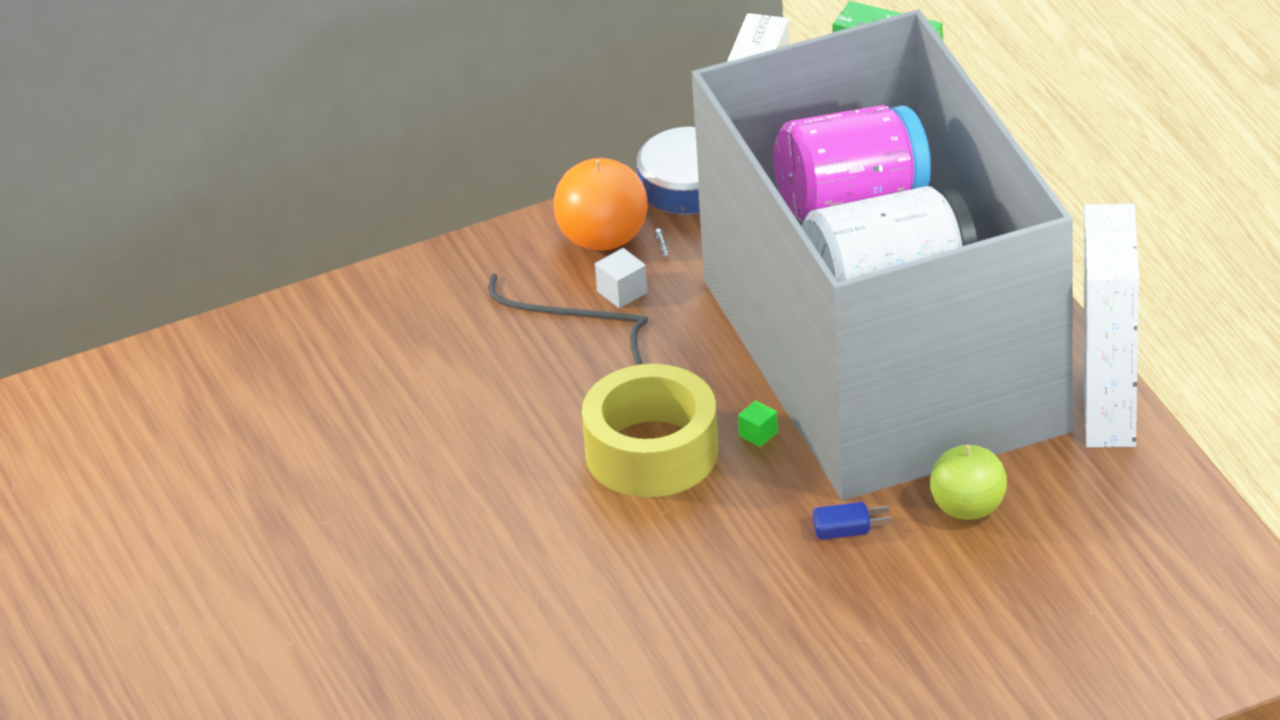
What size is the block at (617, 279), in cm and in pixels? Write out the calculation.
Physical size ~ 4.5 cm
Edge pixels: (598, 290), (644, 265)
Apparent size = sqrt((644 - 598)**2 + (290 - 265)**2) = 52 px
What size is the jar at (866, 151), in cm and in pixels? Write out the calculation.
Physical size ~ 12.5 cm
Edge pixels: (776, 177), (925, 135)
Apparent size = sqrt((925 - 776)**2 + (177 - 135)**2) = 155 px
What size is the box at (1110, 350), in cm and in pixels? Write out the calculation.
Physical size ~ 19.7 cm
Edge pixels: (1110, 205), (1110, 446)
Apparent size = 446 - 205 = 241 px
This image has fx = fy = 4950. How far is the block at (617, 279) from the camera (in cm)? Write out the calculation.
Depth = focal length * physical size / apparent size = 4950 * 4.5 / 52 = 428.4 cm
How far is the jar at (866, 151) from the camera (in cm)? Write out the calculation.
Depth = focal length * physical size / apparent size = 4950 * 12.5 / 155 = 399.2 cm
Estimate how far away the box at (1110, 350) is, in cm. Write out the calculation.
Depth = focal length * physical size / apparent size = 4950 * 19.7 / 241 = 404.6 cm
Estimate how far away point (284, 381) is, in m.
4.07
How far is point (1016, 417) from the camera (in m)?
3.94
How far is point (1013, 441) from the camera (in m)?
3.95
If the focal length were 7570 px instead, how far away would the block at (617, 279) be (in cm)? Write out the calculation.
Depth = focal length * physical size / apparent size = 7570 * 4.5 / 52 = 655.1 cm
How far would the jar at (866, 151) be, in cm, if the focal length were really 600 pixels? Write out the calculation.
Depth = focal length * physical size / apparent size = 600 * 12.5 / 155 = 48.4 cm
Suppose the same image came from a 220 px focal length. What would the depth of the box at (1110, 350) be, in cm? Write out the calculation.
Depth = focal length * physical size / apparent size = 220 * 19.7 / 241 = 18.0 cm
